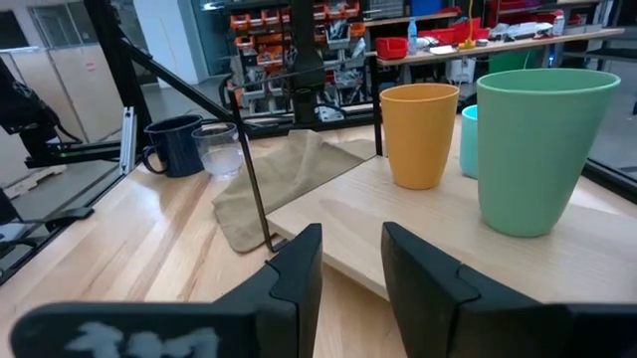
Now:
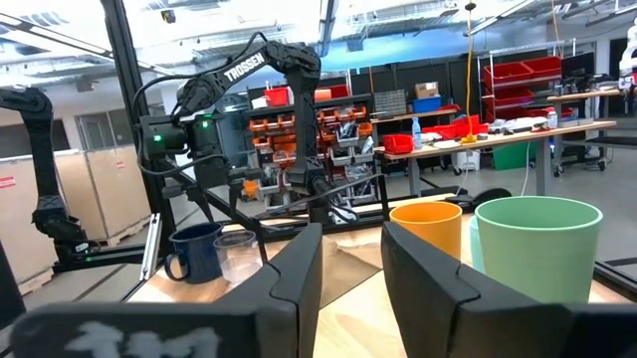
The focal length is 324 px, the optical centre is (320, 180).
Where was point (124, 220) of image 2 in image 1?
[104, 127]
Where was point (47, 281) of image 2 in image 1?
[33, 187]
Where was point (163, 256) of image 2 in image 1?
[141, 150]
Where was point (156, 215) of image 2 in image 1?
[130, 108]
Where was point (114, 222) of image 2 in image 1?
[94, 129]
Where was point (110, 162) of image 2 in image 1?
[79, 63]
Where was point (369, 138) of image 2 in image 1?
[361, 40]
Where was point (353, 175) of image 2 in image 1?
[342, 81]
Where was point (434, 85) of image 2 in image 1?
out of view
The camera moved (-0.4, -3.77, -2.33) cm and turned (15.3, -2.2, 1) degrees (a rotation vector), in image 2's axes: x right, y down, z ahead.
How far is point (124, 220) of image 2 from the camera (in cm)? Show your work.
Match in image 1: (104, 127)
Lens distortion: small
Without the rotation = (104, 127) rotated by (-15.3, 2.2, -1) degrees = (123, 218)
Parallax in y = 218 - 220 = -2 px, too small to triangulate
Estimated depth ~ 370.5 cm
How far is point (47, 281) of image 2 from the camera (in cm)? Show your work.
Match in image 1: (33, 187)
Lens distortion: small
Without the rotation = (33, 187) rotated by (-15.3, 2.2, -1) degrees = (44, 280)
Parallax in x = 44 - 47 = -3 px, too small to triangulate
Estimated depth ~ 290.4 cm
